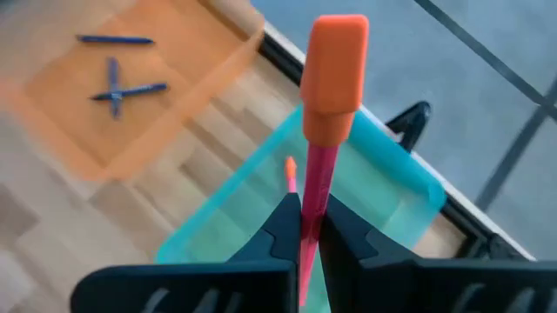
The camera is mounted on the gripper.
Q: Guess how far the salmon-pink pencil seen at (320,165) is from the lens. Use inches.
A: 3.1 inches
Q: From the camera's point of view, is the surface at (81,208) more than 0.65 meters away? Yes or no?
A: no
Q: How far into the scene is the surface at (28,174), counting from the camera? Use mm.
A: 310 millimeters
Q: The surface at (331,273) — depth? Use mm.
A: 78 millimeters
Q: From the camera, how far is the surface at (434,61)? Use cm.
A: 139.3 centimeters
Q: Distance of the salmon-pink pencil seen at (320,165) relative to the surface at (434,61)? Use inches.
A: 62.3 inches
